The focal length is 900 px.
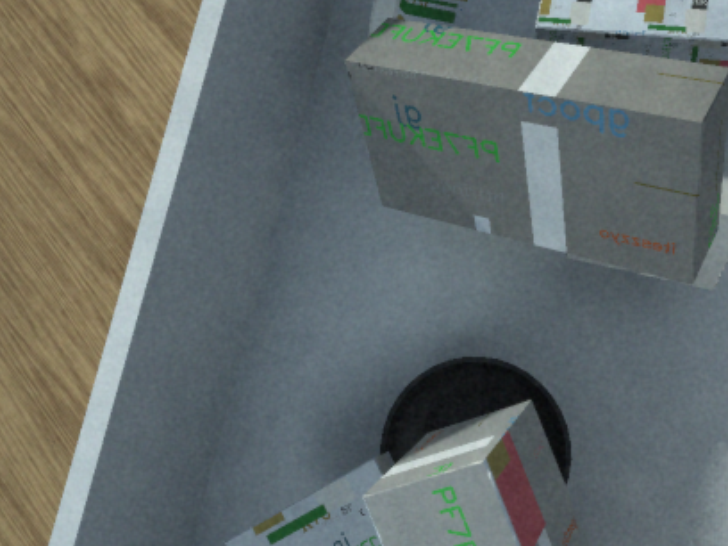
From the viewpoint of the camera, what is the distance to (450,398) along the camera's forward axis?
0.538m

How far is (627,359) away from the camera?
0.529 meters

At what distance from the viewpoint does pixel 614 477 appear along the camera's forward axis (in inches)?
20.56

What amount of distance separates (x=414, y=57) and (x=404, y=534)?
0.217 metres

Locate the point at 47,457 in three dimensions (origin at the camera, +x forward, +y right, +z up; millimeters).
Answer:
(581, -195, -114)

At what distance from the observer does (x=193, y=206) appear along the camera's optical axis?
0.436m

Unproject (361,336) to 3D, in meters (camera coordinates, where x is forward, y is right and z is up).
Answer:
(0.556, -0.001, -0.039)

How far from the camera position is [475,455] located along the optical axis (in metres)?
0.392

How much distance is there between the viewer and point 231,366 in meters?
0.551

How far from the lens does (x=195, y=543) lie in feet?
1.826

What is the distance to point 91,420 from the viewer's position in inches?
15.79

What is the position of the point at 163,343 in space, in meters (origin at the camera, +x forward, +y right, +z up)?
(0.439, -0.095, -0.033)

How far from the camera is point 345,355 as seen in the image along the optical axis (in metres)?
0.556
